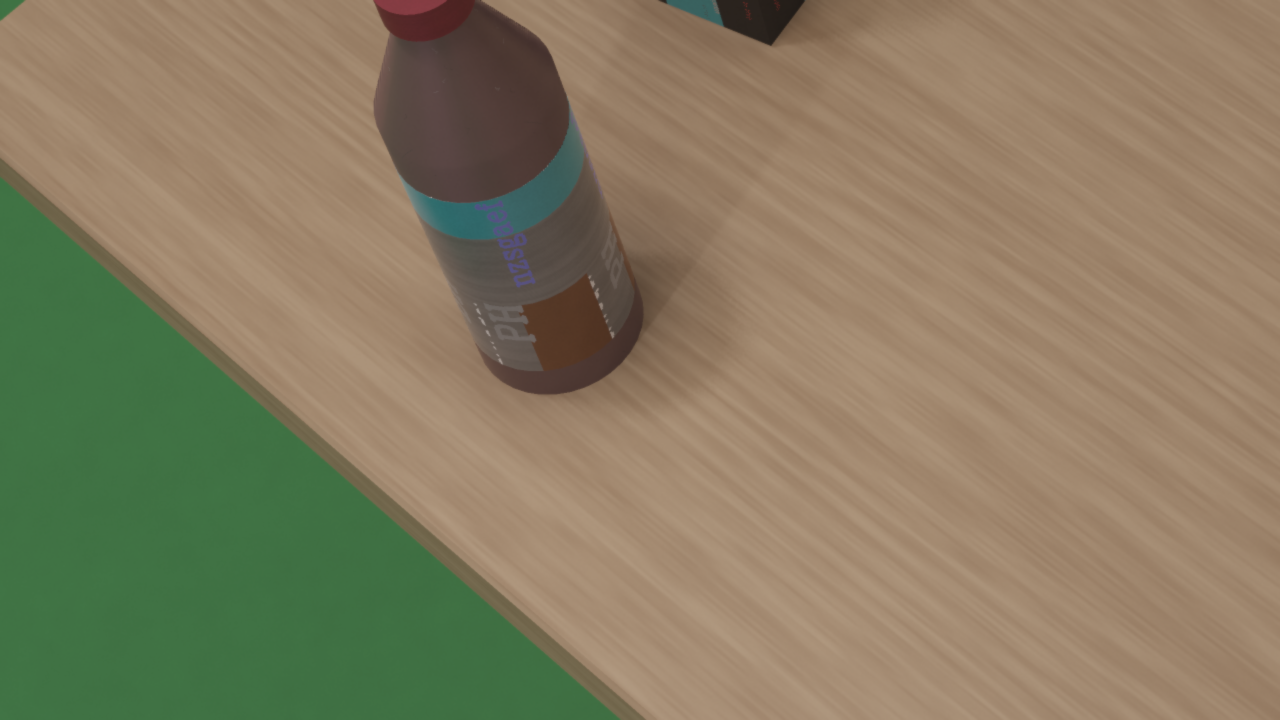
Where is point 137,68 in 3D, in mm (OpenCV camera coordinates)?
(-189, -110, 1300)

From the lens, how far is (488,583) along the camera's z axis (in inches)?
45.09

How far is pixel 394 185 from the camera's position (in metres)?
1.243

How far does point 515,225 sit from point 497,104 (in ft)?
0.166

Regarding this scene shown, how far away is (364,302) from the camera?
1217mm

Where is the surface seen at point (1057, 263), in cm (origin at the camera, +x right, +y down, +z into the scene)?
(14.1, -3.3, 116.4)

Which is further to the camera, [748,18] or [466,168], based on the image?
[748,18]

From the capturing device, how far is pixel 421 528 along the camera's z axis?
45.98 inches

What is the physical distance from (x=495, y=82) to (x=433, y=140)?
0.027 meters

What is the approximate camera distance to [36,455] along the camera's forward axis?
7.853 feet

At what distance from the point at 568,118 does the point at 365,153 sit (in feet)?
0.579

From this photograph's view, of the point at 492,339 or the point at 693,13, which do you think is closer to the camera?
the point at 492,339

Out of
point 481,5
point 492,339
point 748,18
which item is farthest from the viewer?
point 748,18

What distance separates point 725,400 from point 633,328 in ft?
0.139

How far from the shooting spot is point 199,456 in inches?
93.06

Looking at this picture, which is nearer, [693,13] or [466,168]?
[466,168]

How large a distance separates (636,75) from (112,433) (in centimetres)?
120.9

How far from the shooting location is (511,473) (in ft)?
3.817

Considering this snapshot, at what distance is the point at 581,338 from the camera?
3.790 feet

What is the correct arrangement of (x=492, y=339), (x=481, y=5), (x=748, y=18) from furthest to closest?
(x=748, y=18) → (x=492, y=339) → (x=481, y=5)

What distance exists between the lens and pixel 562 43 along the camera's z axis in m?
1.263

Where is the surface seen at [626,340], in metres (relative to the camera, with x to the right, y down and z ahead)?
(-0.005, -0.007, 1.175)

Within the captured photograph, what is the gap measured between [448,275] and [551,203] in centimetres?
5.6
